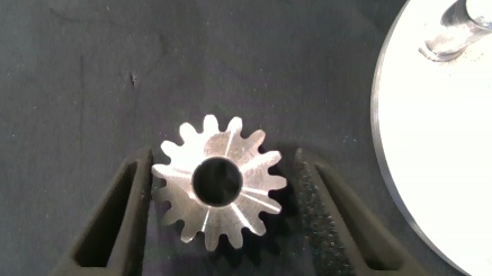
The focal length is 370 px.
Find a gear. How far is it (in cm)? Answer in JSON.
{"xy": [218, 163], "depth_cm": 12.1}
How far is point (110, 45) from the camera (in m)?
0.141
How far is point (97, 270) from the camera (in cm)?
7.5
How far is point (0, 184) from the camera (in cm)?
14.4
